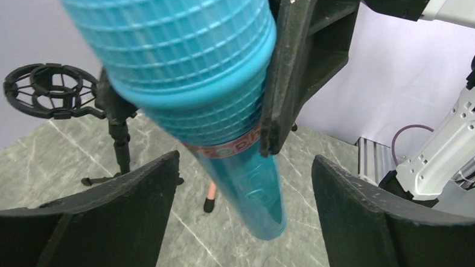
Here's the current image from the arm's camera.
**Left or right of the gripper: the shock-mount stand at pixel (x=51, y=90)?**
Left.

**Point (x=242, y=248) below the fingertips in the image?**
Yes.

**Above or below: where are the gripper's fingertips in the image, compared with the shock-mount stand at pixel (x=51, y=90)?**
Below.

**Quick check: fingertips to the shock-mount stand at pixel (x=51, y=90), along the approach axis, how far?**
15.2 cm.

